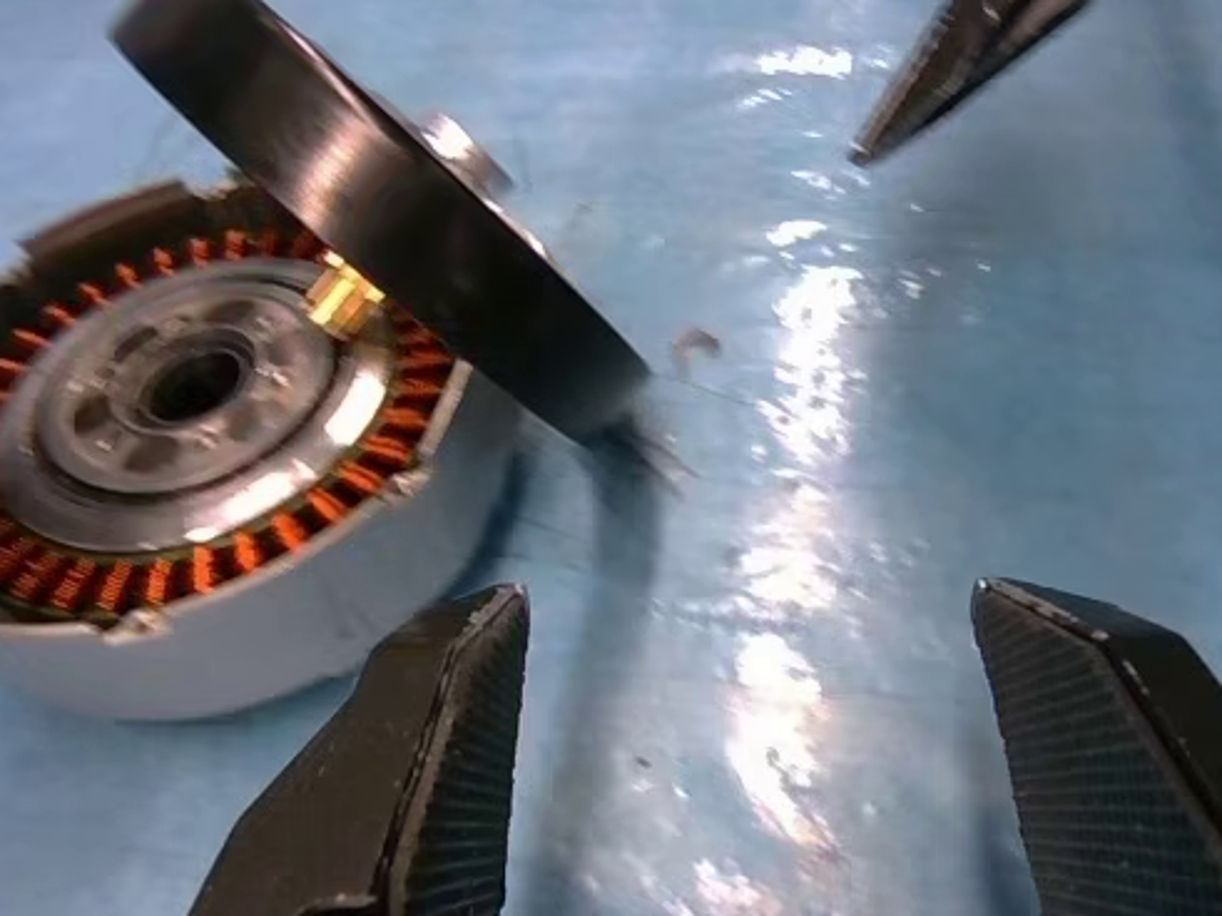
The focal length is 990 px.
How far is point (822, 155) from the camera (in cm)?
21.8
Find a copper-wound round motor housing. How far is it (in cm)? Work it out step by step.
Location: (165, 499)
Opposite edges: (0, 673), (306, 312)
Size in pixels = sqrt((306 - 0)^2 + (673 - 312)^2) = 473 px
Actual size ≈ 6.6 cm
Depth = focal length * actual size / size in pixels = 990 * 6.6 / 473 = 13.8 cm
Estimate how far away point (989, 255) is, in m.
0.193
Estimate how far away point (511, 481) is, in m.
0.167
